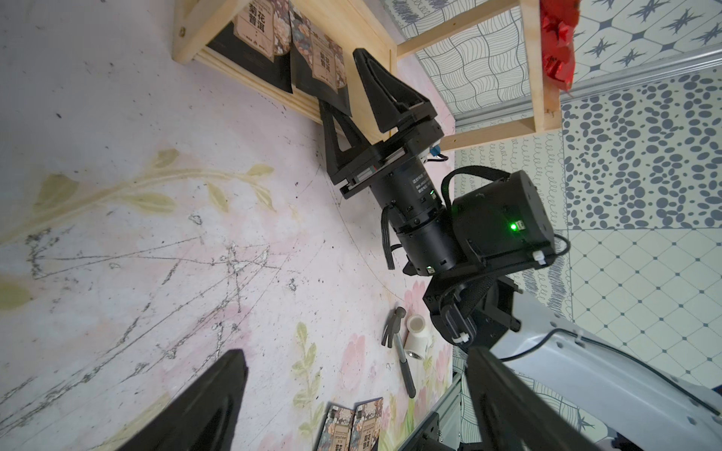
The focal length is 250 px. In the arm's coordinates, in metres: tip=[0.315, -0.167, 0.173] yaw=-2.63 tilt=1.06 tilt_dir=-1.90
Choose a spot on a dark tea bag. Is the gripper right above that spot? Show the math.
Dark tea bag: at (254, 40)
Going straight down, the gripper lands at: (189, 313)
Error right in the picture ≈ 0.014 m
Error up in the picture ≈ 0.203 m
Picture right, in the arm's axes = (cos(yaw), sin(yaw)) = (cos(-2.63), sin(-2.63)) = (-0.872, -0.490)
Picture up, in the arm's axes = (-sin(yaw), cos(yaw)) = (0.490, -0.872)
Move = error right × picture right + error up × picture up = 0.014 × (-0.872, -0.490) + 0.203 × (0.490, -0.872) = (0.087, -0.184) m
New position = tip + move = (0.315, -0.167) + (0.087, -0.184) = (0.402, -0.351) m
Length of the move = √(0.087² + (-0.184)²) = 0.204 m
Lined up (within 0.02 m)? 0.204 ≥ 0.02, so no
